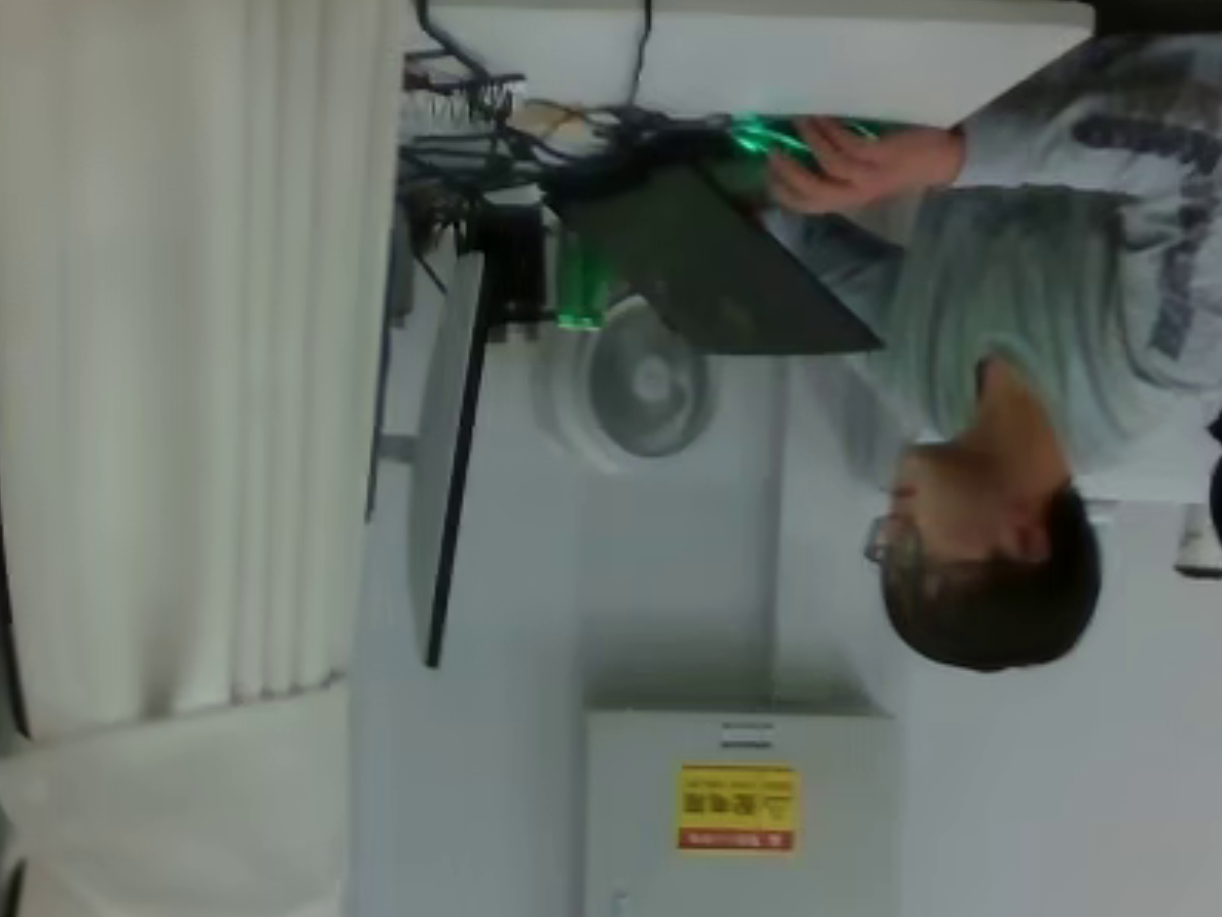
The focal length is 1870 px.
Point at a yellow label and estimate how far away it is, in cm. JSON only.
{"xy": [732, 807], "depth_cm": 359.9}
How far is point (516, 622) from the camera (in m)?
3.61
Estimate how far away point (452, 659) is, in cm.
362.1
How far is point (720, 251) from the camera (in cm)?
190.0
